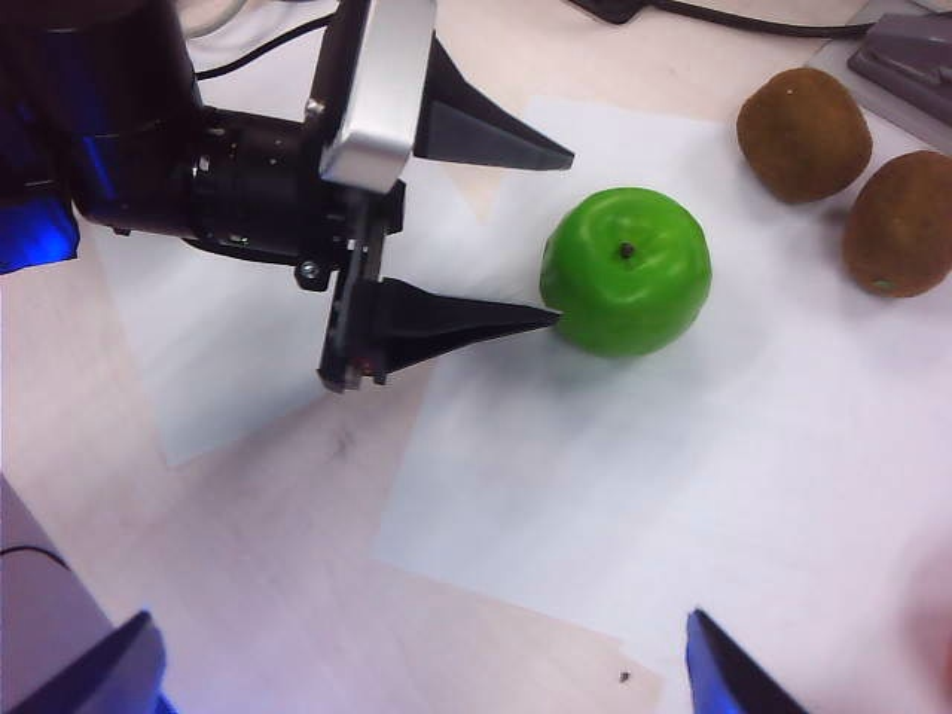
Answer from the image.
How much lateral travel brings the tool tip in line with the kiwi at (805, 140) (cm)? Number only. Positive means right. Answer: 16.6
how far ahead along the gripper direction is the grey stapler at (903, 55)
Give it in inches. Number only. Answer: 14.2
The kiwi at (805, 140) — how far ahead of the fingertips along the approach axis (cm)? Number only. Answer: 29.3
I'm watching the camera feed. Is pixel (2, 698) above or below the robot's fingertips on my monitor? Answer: below
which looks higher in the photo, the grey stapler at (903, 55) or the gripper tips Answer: the grey stapler at (903, 55)
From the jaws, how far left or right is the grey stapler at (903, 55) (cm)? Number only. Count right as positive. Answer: 24.0
